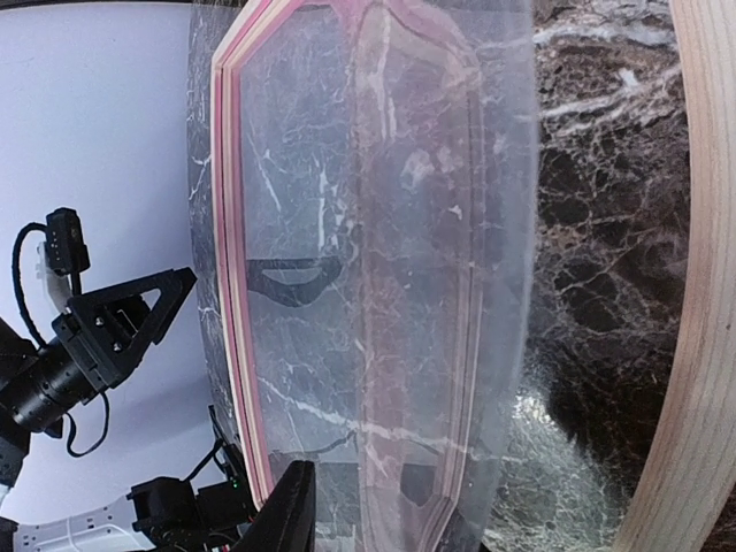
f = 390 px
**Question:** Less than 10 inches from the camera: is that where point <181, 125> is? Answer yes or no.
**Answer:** No

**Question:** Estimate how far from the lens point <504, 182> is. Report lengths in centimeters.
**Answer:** About 9.9 centimeters

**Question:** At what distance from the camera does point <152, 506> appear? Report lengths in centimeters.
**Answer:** About 36.9 centimeters

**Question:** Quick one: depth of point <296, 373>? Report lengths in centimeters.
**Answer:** About 24.3 centimeters

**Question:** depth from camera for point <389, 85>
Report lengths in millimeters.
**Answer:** About 132 millimeters

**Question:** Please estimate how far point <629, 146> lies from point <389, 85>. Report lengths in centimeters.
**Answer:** About 9.0 centimeters

